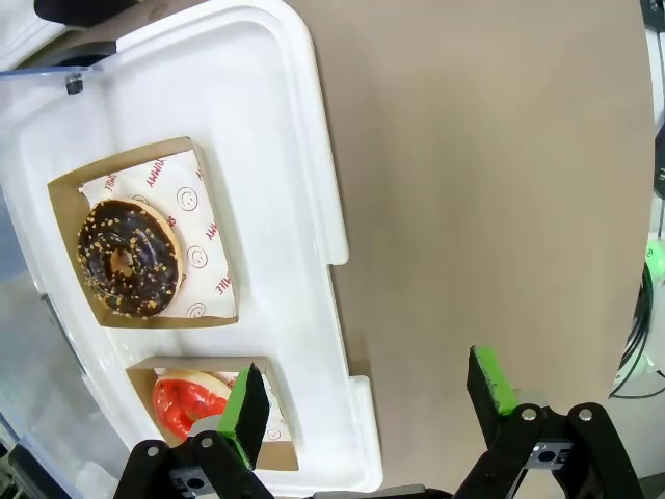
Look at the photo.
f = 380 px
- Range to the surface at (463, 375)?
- 29.8cm
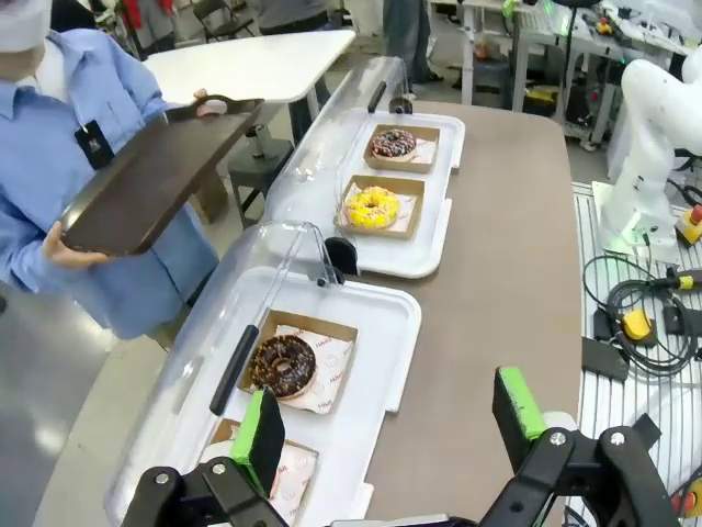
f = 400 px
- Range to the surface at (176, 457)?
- 32.0cm
